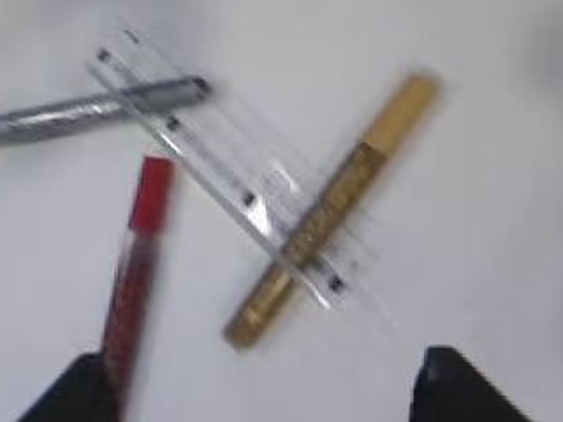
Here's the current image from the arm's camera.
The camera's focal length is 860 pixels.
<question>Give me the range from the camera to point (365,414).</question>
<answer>33.3 centimetres</answer>
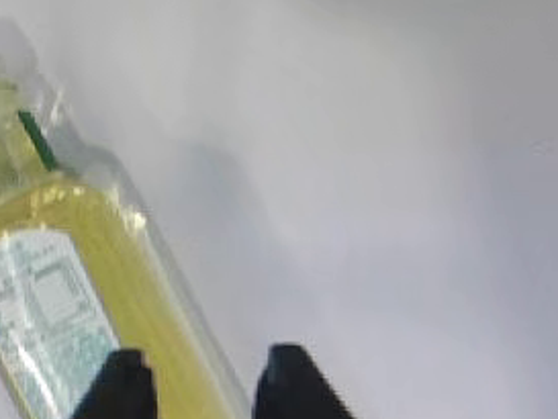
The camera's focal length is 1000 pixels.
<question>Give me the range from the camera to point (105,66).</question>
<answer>40.6 centimetres</answer>
